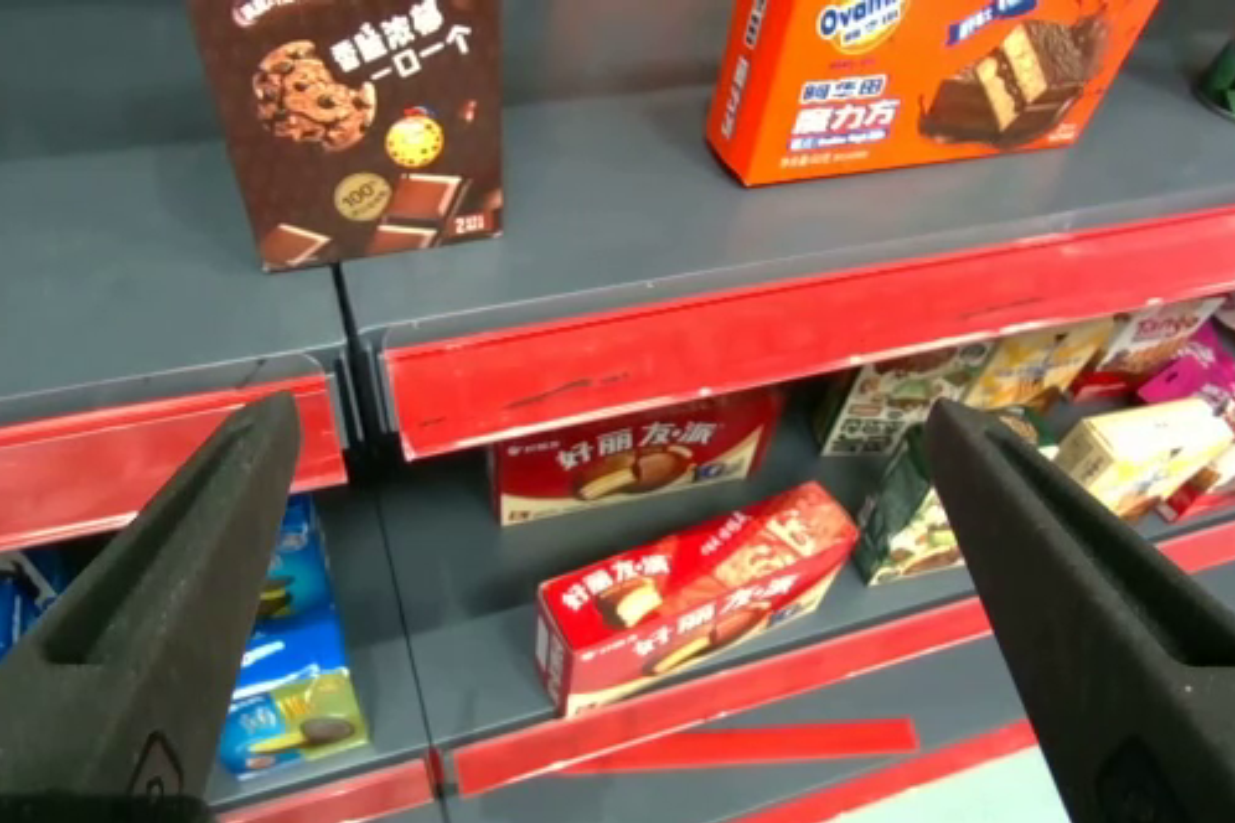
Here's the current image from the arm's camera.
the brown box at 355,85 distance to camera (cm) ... 23.4
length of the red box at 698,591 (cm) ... 25.3
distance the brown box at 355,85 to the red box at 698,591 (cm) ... 41.4
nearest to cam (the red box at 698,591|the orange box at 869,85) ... orange box
